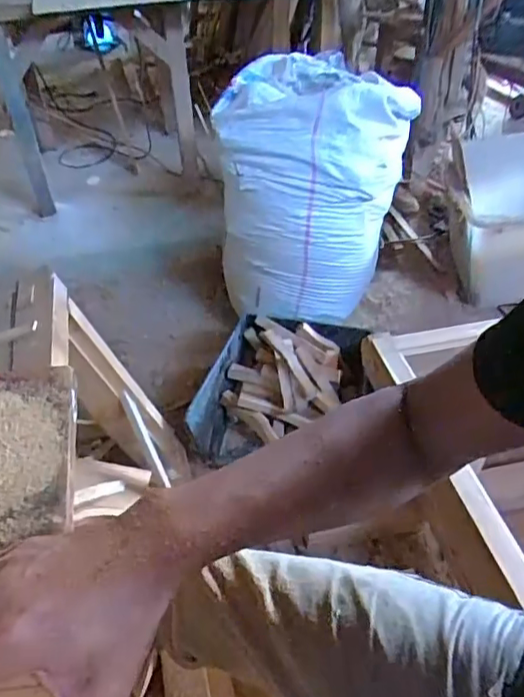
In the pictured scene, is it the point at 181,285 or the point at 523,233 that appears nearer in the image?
the point at 523,233

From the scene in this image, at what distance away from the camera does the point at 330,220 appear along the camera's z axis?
53.97 inches

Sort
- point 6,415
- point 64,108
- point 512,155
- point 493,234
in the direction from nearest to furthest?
point 6,415 < point 493,234 < point 512,155 < point 64,108

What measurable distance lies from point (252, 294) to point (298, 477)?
47.68 inches

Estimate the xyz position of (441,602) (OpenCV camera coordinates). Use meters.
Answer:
(0.183, 0.260, 0.570)

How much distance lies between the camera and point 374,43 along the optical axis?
2.561m

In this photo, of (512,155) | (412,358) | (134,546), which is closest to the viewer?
(134,546)

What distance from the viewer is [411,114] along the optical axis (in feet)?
4.468

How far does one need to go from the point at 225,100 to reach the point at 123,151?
4.166 feet

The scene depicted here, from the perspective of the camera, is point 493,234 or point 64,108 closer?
point 493,234

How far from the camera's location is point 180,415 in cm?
152.1

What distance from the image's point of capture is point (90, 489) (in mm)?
1123

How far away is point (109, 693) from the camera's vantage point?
29.4 cm

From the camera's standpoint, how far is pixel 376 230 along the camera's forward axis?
147.8 centimetres

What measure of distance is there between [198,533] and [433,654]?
12.59 inches

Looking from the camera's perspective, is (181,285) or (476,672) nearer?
(476,672)

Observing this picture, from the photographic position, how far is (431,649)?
524mm

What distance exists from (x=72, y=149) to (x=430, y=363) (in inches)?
73.69

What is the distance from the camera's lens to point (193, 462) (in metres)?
1.414

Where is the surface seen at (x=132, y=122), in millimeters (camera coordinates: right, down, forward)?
(-613, -1072, 2644)

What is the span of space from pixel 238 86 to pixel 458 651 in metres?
1.229

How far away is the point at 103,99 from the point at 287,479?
270.5 centimetres

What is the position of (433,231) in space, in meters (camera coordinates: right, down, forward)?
(0.601, -0.412, 1.960)
